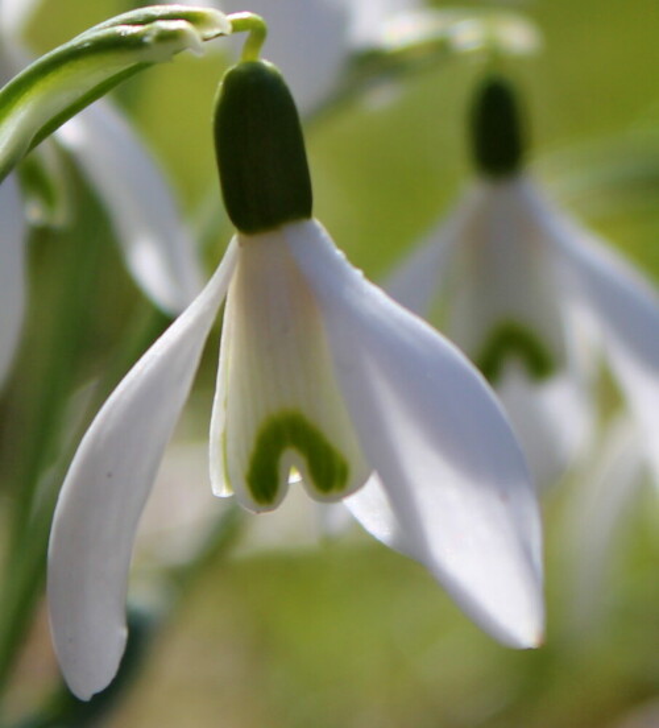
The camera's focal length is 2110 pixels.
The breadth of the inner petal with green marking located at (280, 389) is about 0.6 centimeters.
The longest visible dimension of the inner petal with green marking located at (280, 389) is 1.3 centimeters.
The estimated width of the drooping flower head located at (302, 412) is 2.1 centimeters.
